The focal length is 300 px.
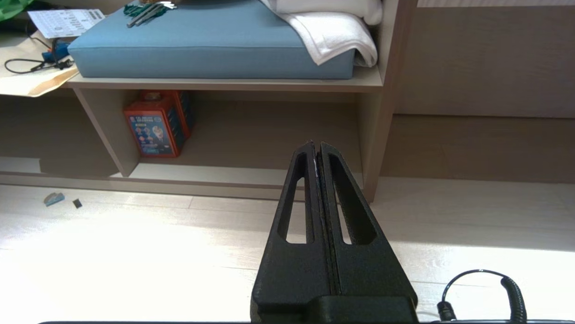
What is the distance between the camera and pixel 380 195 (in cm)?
100.8

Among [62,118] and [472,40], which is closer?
[472,40]

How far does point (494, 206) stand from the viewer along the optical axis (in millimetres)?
950

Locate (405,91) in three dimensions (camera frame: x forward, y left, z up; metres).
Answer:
(1.248, -0.485, 0.289)

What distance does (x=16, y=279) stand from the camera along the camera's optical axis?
842mm

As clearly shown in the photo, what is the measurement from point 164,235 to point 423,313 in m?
0.748

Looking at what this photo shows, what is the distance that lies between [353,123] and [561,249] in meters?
0.729

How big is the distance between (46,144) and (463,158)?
157.6cm

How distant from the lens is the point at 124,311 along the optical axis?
767mm

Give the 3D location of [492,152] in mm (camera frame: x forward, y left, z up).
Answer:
(1123, -767, 37)

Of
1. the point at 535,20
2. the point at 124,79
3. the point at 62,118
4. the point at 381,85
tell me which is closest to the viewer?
the point at 381,85

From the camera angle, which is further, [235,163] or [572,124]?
[572,124]

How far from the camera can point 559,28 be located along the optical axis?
1.037 m

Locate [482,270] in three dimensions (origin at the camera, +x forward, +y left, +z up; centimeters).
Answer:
(80.2, -52.4, -29.2)

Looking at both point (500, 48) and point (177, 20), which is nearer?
point (177, 20)

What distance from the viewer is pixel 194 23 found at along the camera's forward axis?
79.4 centimetres

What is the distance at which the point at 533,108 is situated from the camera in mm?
1229

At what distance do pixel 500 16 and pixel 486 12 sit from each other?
5.9cm

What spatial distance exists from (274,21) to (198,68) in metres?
0.225

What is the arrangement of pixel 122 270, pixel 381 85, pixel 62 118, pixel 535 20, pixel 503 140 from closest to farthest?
1. pixel 381 85
2. pixel 122 270
3. pixel 535 20
4. pixel 503 140
5. pixel 62 118

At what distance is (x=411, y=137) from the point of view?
120.8 cm

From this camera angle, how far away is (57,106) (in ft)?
4.420

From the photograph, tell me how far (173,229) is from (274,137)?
0.470 metres
